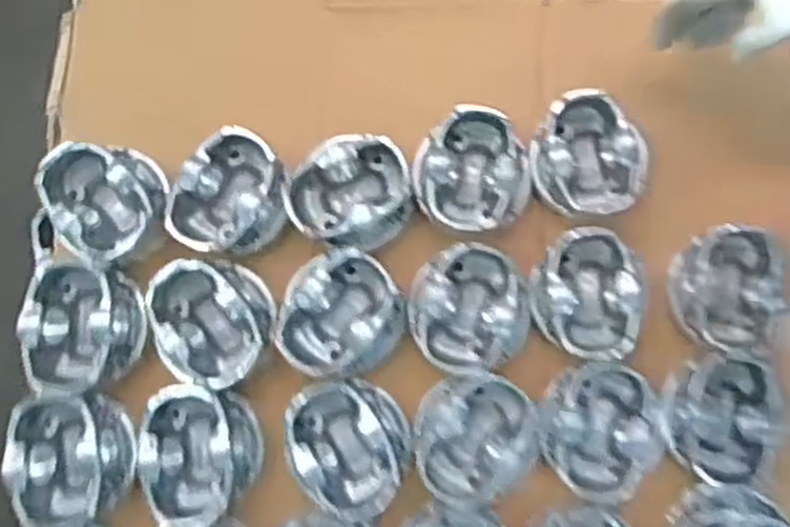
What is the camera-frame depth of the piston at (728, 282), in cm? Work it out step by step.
Opposite edges: (728, 224), (728, 353)
Real span across the view ≈ 8.8 cm
Span in the image = 353 - 224 = 129 px
Focal length ≈ 830 px
Distance = focal length × real span / span in the image = 830 × 8.8 / 129 = 56.6 cm
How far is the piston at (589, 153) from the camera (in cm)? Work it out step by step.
Opposite edges: (589, 89), (589, 219)
Real span across the view ≈ 9.1 cm
Span in the image = 219 - 89 = 130 px
Distance = focal length × real span / span in the image = 830 × 9.1 / 130 = 58.1 cm
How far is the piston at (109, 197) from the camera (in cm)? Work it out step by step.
Opposite edges: (35, 188), (167, 188)
Real span across the view ≈ 8.9 cm
Span in the image = 167 - 35 = 132 px
Distance = focal length × real span / span in the image = 830 × 8.9 / 132 = 56.0 cm
